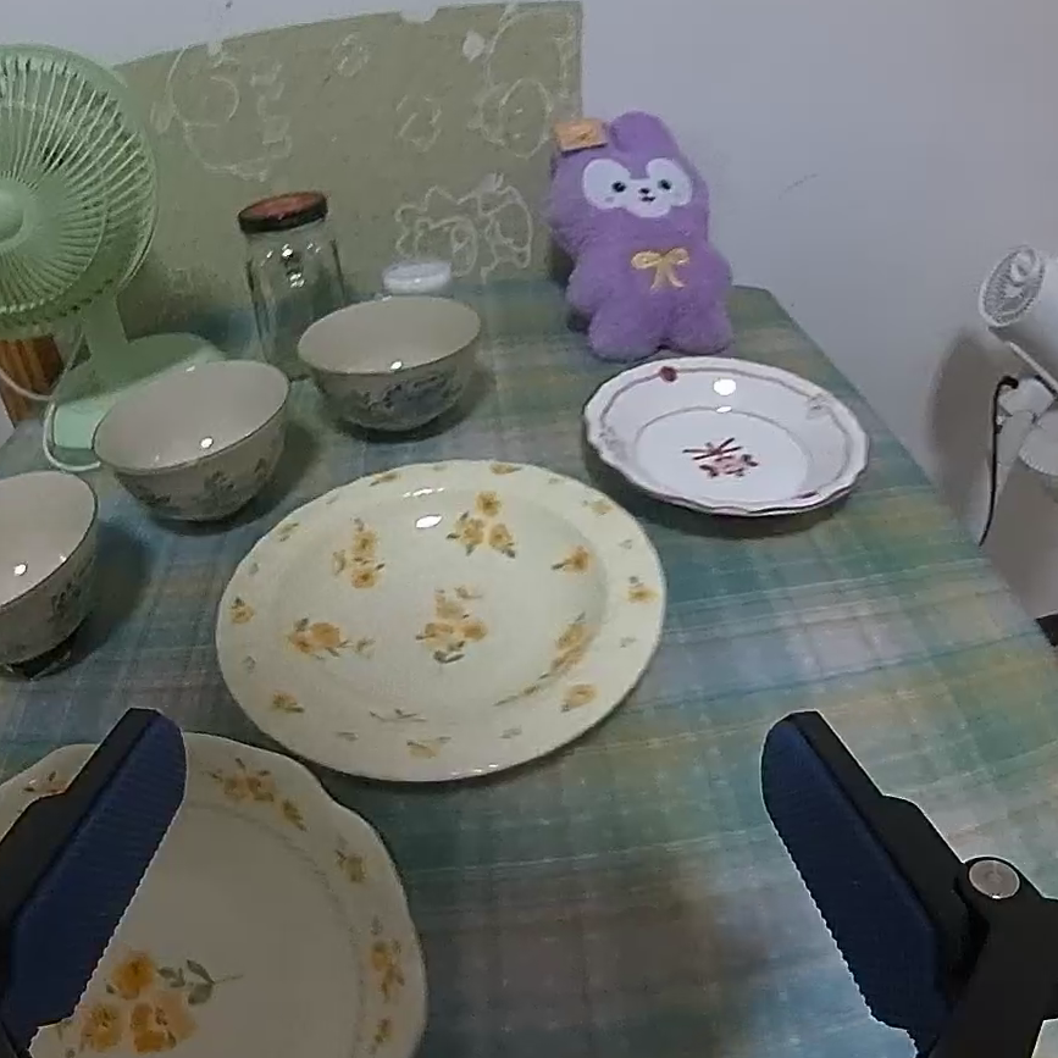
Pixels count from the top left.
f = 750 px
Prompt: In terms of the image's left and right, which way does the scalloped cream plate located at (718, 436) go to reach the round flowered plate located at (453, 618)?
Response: left

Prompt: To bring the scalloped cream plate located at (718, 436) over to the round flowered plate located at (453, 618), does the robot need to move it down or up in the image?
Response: down

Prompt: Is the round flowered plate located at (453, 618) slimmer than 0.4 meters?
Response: yes

